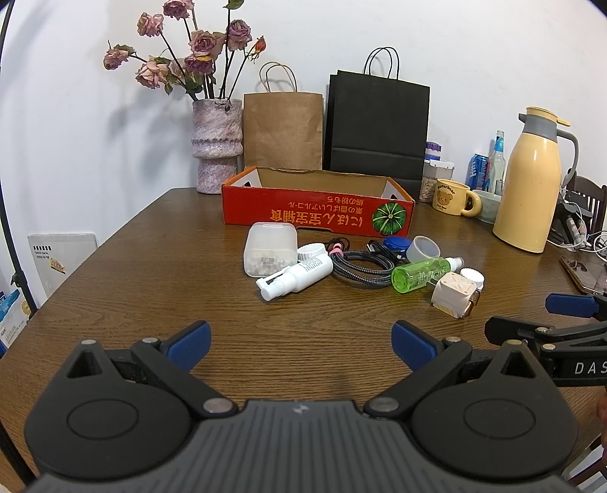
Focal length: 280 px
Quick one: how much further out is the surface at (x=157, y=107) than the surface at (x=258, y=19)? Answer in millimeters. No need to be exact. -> 92
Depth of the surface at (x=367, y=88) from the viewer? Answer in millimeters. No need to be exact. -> 597
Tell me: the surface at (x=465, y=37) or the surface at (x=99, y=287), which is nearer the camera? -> surface at (x=99, y=287)
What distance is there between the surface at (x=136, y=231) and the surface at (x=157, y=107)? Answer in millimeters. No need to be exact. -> 454
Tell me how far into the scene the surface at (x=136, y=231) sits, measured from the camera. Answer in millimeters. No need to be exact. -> 455
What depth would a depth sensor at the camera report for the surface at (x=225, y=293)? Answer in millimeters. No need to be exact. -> 305
